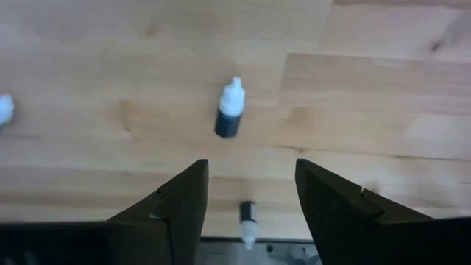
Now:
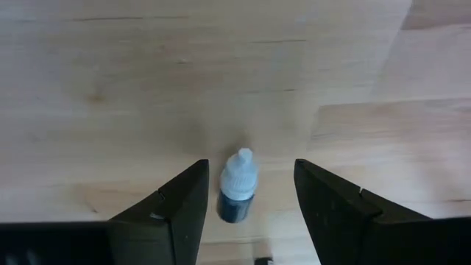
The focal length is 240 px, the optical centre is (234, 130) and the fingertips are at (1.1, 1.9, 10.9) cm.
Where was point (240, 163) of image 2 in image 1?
[232, 85]
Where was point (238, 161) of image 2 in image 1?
[231, 84]
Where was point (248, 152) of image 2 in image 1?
[238, 78]
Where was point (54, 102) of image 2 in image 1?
[124, 33]
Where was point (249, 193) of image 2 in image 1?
[238, 109]
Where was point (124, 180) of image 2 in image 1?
[153, 101]
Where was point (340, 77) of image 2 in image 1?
[298, 32]
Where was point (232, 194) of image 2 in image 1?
[225, 110]
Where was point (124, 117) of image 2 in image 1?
[163, 49]
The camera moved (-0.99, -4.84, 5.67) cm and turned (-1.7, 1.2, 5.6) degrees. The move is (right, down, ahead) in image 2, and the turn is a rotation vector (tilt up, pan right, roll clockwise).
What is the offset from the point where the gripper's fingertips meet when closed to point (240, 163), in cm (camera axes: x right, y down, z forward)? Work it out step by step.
In image 1: (232, 85)
Lens distortion: small
Without the rotation = (232, 85) rotated by (1.7, -1.2, -5.6) degrees = (222, 78)
Shift in y = 78 - 163 = -85 px
Pixels from centre = 78 - 130 = -52 px
Depth = (focal length * move down - pixels from centre * move ahead) / shift = (240 * (-4.84) - (-52) * 5.67) / (-85) = (-1161.6 - (-294.84)) / (-85) = -866.76 / (-85) = 10.2 cm
Right of the camera = (x - centre x) * depth / focal length = (240 - 234) * 10.2 / 240 = 0.3 cm
Down from the camera = (y - centre y) * depth / focal length = (163 - 130) * 10.2 / 240 = 1.4 cm
From the fingertips = (right, down, depth) - fingertips = (0.3, 1.4, 10.2) - (1.1, 1.9, 10.9) = (-0.8, -0.5, -0.7) cm
Between the fingers? yes
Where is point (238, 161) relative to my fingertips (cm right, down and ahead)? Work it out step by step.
In image 1: (231, 84)
Lens distortion: small
Without the rotation = (231, 84) rotated by (1.7, -1.2, -5.6) degrees = (221, 77)
Shift in y = 77 - 161 = -84 px
Pixels from centre = 77 - 130 = -53 px
Depth = (focal length * move down - pixels from centre * move ahead) / shift = (240 * (-4.84) - (-53) * 5.67) / (-84) = (-1161.6 - (-300.51)) / (-84) = -861.09 / (-84) = 10.3 cm
Right of the camera = (x - centre x) * depth / focal length = (238 - 234) * 10.3 / 240 = 0.2 cm
Down from the camera = (y - centre y) * depth / focal length = (161 - 130) * 10.3 / 240 = 1.3 cm
From the fingertips = (right, down, depth) - fingertips = (0.2, 1.3, 10.3) - (1.1, 1.9, 10.9) = (-0.9, -0.6, -0.6) cm
Between the fingers? yes
